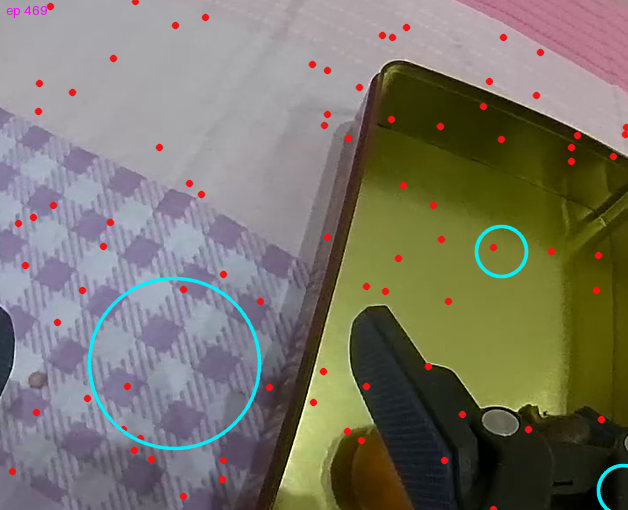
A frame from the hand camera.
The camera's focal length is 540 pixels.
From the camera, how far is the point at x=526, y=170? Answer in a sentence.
That's 28.1 centimeters.
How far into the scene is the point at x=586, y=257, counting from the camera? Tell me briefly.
28.0 centimeters.
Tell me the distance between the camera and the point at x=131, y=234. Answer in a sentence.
It's roughly 21.7 centimeters from the lens.
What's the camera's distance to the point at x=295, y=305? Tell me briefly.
Somewhere near 22.5 centimeters.
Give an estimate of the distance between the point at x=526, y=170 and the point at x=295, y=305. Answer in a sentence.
I get 15.3 centimeters.
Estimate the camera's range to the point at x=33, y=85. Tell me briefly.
Looks like 23.4 centimeters.
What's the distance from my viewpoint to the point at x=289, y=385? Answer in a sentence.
I'd say 20.9 centimeters.
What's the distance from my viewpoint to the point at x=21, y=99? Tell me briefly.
Approximately 22.9 centimeters.
